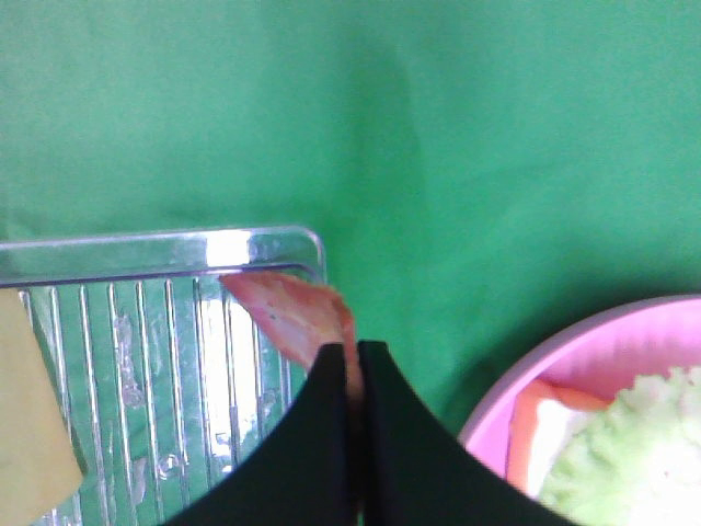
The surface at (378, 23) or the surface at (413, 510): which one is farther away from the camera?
The surface at (378, 23)
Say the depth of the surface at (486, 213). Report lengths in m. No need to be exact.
0.22m
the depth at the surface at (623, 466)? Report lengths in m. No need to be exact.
0.21m
